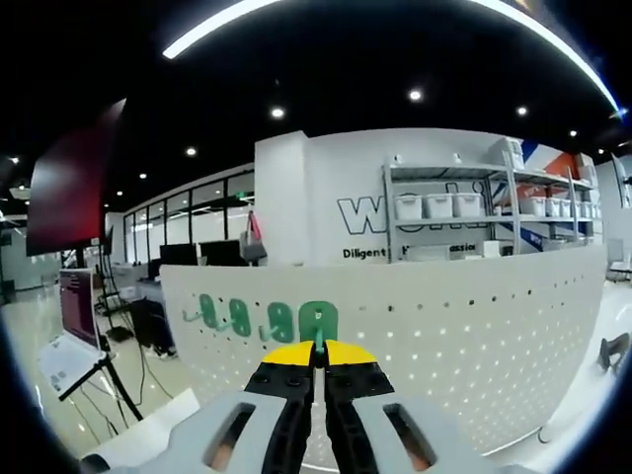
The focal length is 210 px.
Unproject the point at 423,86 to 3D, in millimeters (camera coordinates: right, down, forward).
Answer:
(1295, -1974, 1811)

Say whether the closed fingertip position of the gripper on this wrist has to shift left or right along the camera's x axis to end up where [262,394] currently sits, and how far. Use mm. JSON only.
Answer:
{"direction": "left", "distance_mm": 31}

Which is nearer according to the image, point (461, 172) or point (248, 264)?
point (461, 172)

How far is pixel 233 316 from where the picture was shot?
21.0 cm

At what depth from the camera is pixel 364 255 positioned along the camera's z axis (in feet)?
8.42

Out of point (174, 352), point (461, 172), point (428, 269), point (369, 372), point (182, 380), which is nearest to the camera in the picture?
point (369, 372)

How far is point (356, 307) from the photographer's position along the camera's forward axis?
173 millimetres

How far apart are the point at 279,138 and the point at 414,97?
1782 millimetres

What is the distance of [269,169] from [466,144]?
2.76 meters

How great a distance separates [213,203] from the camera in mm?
3685

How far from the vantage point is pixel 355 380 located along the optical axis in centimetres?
6.8

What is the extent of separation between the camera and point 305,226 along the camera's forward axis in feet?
8.04

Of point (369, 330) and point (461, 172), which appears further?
point (461, 172)

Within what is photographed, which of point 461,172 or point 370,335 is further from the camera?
point 461,172

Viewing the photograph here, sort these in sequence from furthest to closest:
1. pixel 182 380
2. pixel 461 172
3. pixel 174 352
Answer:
pixel 461 172, pixel 174 352, pixel 182 380

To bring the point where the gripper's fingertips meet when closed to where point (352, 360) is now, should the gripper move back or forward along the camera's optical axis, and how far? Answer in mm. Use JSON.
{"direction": "back", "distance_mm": 44}

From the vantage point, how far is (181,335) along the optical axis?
247 millimetres

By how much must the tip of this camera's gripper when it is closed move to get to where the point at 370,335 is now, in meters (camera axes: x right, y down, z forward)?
(0.034, 0.026, 0.043)

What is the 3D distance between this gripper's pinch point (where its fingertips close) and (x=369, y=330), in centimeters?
5.8

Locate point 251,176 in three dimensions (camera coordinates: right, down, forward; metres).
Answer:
(-1.221, -1.214, 3.463)

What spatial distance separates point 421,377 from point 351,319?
100mm

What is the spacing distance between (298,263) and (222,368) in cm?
225.0

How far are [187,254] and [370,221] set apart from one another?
7.986ft

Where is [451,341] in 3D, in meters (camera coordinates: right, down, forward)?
(0.122, 0.090, 0.149)

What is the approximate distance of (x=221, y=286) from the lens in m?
0.21

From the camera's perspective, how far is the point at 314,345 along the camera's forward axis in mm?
104

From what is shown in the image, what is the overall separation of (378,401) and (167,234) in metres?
5.42
